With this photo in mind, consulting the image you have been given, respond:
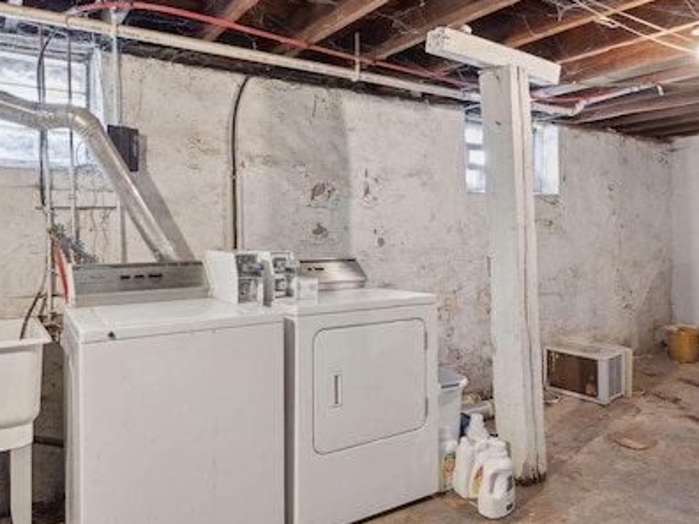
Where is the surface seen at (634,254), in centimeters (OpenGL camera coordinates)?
(267, 7, -495)

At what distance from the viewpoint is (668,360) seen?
16.1 feet

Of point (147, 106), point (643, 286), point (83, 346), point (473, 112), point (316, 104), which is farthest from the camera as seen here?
point (643, 286)

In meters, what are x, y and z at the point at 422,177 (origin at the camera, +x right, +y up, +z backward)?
(0.50, 0.58, -3.59)

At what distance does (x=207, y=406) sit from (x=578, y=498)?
5.76 ft

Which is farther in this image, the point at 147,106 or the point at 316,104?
the point at 316,104

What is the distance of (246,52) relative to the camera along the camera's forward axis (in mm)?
2567

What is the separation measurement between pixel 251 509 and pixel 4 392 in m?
0.95

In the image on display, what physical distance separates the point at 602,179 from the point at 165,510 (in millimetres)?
4350

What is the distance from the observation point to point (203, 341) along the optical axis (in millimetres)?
1869

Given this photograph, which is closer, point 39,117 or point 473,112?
point 39,117

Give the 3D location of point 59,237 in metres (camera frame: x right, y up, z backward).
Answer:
(-1.28, 0.11, -2.36)

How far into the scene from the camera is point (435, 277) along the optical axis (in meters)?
3.66

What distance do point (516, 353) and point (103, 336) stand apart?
1802 mm

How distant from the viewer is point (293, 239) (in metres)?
3.11

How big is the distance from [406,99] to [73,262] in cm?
225

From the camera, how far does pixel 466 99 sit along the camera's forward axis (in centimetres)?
349

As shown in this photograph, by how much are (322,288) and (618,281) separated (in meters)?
3.46

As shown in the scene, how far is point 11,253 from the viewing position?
2.38 m

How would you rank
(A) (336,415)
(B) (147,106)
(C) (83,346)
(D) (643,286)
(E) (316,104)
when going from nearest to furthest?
(C) (83,346)
(A) (336,415)
(B) (147,106)
(E) (316,104)
(D) (643,286)

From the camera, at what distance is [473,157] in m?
3.99

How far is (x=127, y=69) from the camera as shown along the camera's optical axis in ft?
8.47

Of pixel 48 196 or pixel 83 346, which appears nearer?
pixel 83 346
